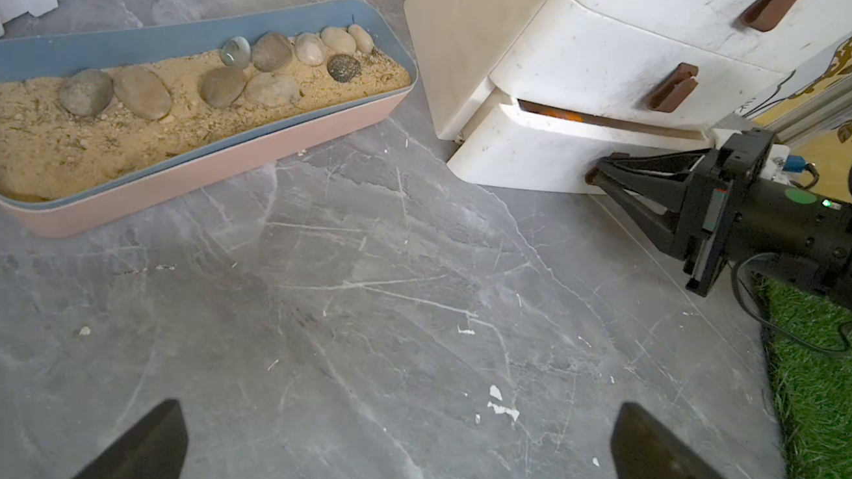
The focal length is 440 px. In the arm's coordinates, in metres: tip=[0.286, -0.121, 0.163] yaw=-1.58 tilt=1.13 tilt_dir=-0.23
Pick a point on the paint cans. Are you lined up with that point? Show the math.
Paint cans: pixel (574, 117)
Going straight down, the gripper lands at: (255, 469)
Offset right in the image ~ 0.199 m
Offset up in the image ~ 0.226 m
Image right, in the arm's axes = (cos(yaw), sin(yaw)) = (cos(-1.58), sin(-1.58)) = (-0.009, -1.000)
Image up, in the arm's axes = (-sin(yaw), cos(yaw)) = (1.000, -0.009)
Move = offset right * image right + offset up * image up = 0.199 * (-0.009, -1.000) + 0.226 * (1.000, -0.009) = (0.224, -0.201) m
Goal = tip + move = (0.286, -0.121) + (0.224, -0.201) = (0.510, -0.322) m
Length of the move = sqrt(0.224**2 + (-0.201)**2) = 0.301 m
Lined up (within 0.02 m)? 0.301 >= 0.02, so no
